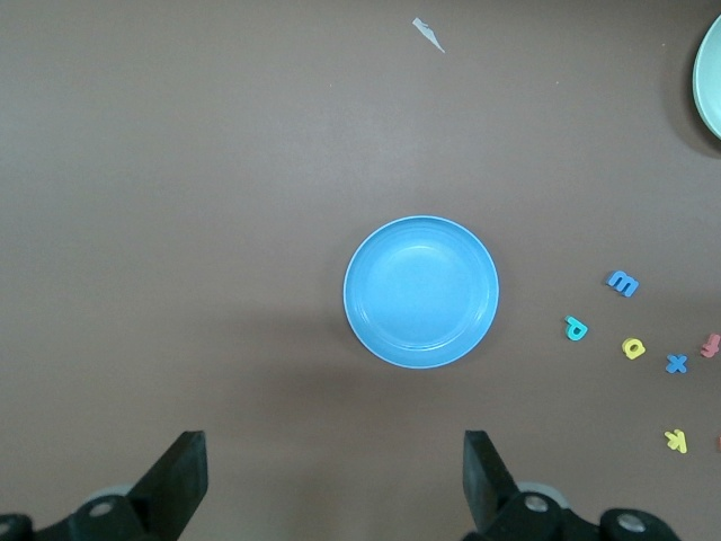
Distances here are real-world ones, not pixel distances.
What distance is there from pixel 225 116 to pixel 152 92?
0.316 feet

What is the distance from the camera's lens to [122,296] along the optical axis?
1.895 ft

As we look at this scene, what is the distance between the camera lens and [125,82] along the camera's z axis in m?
0.545

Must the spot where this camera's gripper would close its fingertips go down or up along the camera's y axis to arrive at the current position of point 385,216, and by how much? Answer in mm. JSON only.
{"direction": "up", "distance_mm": 138}

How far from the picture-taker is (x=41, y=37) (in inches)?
21.15

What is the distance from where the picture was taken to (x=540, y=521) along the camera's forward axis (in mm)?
98

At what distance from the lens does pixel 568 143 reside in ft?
1.837

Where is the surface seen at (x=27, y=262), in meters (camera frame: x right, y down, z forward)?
(-0.443, -0.018, 0.570)

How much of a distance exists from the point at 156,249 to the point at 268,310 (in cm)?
16.7

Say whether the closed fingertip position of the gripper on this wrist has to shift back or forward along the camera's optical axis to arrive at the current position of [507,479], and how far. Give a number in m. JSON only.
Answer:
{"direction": "back", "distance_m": 0.047}

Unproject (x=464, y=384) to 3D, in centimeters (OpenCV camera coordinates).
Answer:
(13.8, 15.0, 59.7)

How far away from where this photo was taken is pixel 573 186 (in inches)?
22.32

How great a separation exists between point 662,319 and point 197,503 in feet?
2.115

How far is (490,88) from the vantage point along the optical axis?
0.551 m

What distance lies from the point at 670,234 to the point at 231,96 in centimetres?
60.2

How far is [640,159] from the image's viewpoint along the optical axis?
1.849 ft

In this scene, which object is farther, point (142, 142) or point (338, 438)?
point (338, 438)

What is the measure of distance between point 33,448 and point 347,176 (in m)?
0.571

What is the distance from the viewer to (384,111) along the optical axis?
55.3 cm

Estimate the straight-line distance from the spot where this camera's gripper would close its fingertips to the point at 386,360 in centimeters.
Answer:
40.7

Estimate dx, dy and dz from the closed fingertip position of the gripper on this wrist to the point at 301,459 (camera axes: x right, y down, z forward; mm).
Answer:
(-77, 194, 442)

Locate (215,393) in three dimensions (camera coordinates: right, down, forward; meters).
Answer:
(-0.202, 0.162, 0.594)

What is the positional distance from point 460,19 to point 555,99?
157 millimetres
